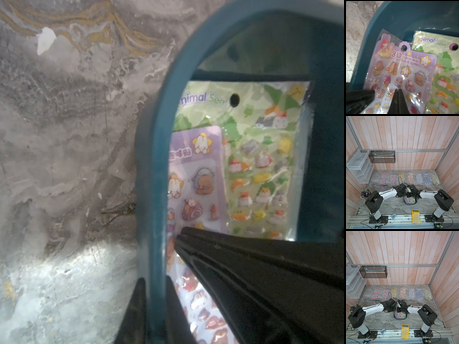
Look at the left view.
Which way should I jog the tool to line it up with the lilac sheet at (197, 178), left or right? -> The lilac sheet at (197, 178)? right.
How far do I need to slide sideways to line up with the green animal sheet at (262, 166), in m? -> 0.076m to the right to line up with the green animal sheet at (262, 166).
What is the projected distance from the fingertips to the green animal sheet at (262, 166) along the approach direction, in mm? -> About 62mm, forward only.
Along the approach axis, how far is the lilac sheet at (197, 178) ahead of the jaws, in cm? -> The lilac sheet at (197, 178): 4.9cm.
